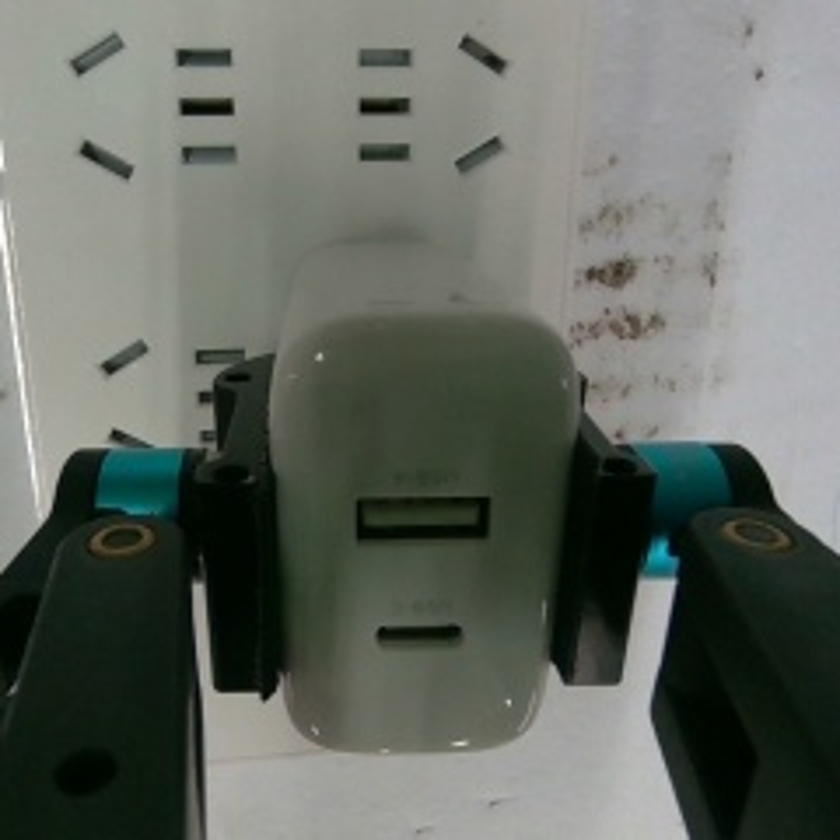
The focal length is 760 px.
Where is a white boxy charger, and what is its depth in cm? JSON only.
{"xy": [425, 411], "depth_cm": 7.6}
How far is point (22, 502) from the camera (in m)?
0.150
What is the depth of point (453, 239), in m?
0.116
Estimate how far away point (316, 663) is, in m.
0.087
